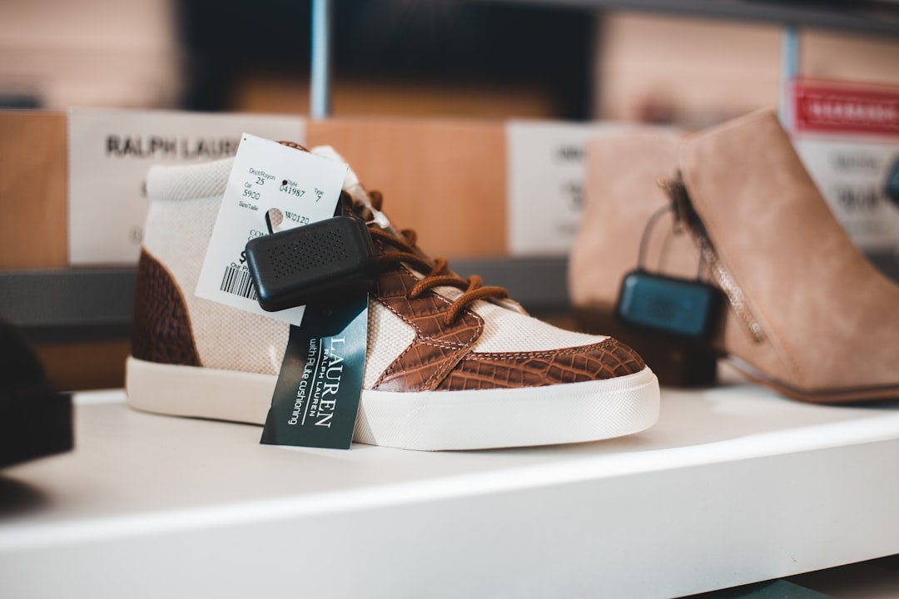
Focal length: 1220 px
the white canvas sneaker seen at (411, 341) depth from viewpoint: 59.5 cm
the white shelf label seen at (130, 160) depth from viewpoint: 77.7 cm
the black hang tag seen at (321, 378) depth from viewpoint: 60.3 cm
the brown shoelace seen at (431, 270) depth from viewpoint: 63.3 cm
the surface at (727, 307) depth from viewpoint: 71.4 cm
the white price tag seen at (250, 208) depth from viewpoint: 61.5 cm
